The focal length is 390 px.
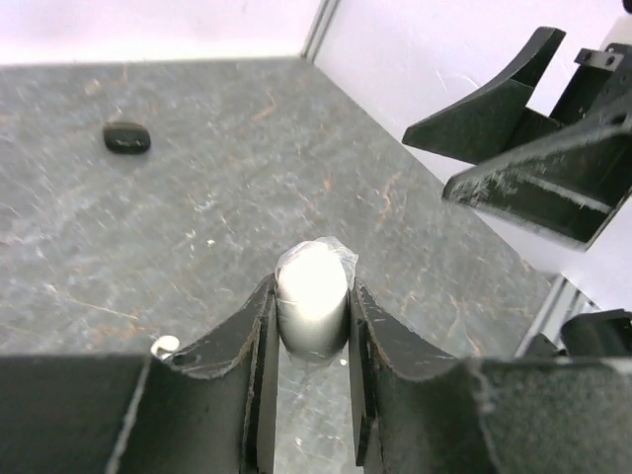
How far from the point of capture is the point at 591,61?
237mm

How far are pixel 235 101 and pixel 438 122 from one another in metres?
0.468

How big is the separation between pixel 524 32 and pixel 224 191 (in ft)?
1.827

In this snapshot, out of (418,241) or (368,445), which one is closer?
(368,445)

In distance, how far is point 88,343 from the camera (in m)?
0.331

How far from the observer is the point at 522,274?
685 mm

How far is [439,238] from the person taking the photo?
64.7 cm

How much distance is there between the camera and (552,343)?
573 millimetres

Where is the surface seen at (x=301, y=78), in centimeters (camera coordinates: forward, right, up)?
(80.7, -4.2, 33.5)

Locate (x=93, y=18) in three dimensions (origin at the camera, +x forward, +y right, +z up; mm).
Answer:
(552, -329, 318)

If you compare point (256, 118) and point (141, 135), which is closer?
point (141, 135)

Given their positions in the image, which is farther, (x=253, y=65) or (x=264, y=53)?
(x=264, y=53)

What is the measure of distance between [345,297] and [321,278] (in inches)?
0.43

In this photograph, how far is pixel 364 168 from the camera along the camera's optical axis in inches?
27.09

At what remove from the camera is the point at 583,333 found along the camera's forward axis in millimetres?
431

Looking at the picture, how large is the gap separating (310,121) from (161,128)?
0.274m

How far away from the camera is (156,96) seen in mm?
576
